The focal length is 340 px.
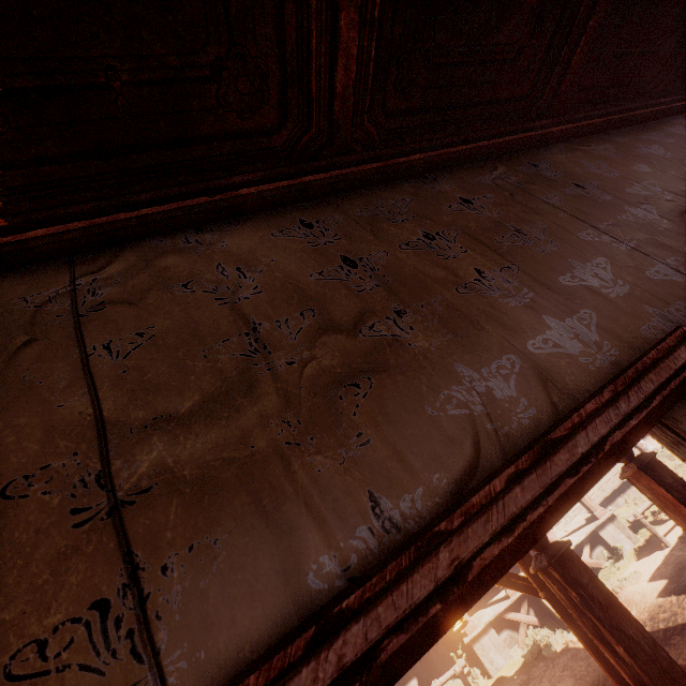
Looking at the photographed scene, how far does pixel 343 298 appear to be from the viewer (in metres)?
1.25

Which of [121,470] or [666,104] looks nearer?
[121,470]

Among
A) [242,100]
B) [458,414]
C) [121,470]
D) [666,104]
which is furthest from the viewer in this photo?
[666,104]

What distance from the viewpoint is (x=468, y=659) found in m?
11.8

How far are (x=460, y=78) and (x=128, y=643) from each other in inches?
105

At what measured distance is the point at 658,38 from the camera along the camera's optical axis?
2725 mm

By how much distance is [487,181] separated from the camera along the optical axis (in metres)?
2.01

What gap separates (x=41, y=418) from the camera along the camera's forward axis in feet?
2.84

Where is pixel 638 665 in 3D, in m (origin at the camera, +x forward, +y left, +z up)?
(2.62, -2.26, -2.46)

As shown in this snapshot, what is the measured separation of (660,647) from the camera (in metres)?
2.69

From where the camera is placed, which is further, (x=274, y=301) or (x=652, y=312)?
(x=652, y=312)

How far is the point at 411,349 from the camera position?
1103mm

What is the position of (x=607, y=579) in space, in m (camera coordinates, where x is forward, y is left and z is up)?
(9.48, -7.30, -6.53)

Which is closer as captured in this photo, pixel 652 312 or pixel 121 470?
pixel 121 470

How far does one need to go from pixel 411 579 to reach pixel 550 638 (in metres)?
11.8

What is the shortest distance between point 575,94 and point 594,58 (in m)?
0.22

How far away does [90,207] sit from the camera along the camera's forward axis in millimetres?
1360

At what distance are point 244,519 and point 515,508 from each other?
566mm

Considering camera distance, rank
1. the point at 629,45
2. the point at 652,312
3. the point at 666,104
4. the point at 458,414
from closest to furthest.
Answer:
the point at 458,414 → the point at 652,312 → the point at 629,45 → the point at 666,104

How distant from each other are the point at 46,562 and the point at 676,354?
1.66 metres

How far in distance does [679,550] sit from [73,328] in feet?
40.8

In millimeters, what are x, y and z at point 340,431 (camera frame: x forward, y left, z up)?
(898, 7, -232)

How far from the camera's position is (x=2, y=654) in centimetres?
58
